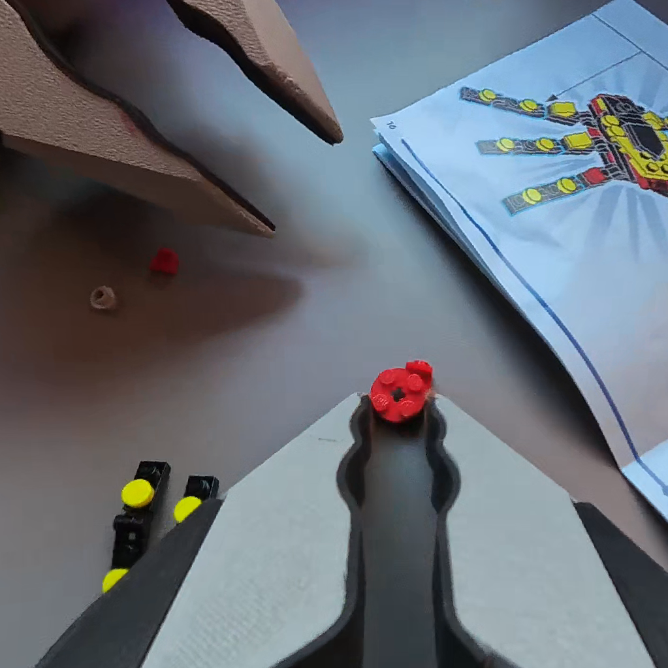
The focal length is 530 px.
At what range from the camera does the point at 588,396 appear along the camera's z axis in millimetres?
132

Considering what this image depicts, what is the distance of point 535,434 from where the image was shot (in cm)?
14.2

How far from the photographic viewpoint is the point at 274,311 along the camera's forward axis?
17.6cm

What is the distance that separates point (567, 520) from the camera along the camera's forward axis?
8.2 centimetres

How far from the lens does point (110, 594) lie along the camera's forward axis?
0.245 ft

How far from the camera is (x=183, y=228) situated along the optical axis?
0.196 metres

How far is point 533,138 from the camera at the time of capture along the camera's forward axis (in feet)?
0.560

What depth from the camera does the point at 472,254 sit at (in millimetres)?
157
